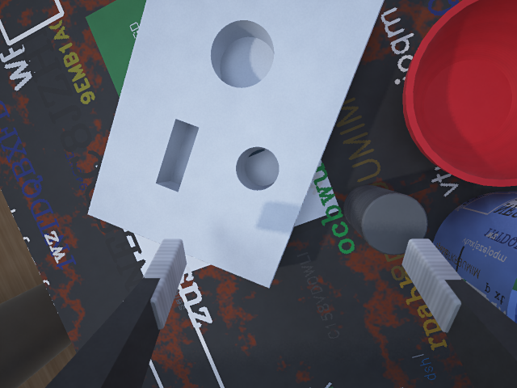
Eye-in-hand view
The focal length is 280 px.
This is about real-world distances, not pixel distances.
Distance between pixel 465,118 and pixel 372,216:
82 mm
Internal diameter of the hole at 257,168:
21 mm
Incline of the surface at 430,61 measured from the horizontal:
53°
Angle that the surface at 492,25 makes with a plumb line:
30°
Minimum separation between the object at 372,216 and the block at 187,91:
24 mm
